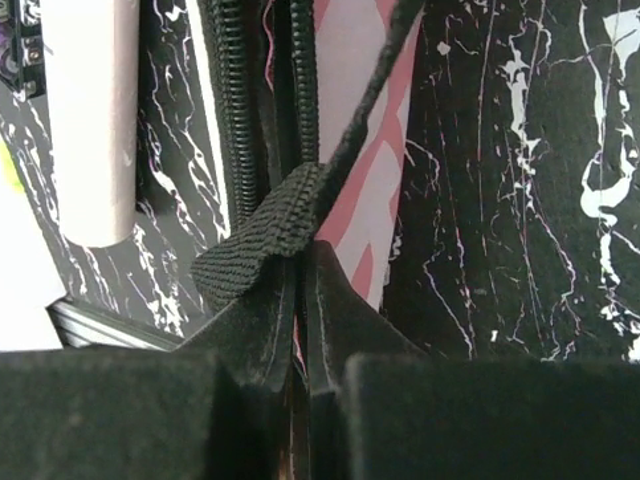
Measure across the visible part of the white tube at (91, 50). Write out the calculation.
True size ≈ 6.2 cm
Opposite edges: (45, 50), (138, 50)
Size in pixels = 138 − 45 = 93 px
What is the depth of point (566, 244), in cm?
27.8
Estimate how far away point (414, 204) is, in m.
0.328
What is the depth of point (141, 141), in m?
0.491
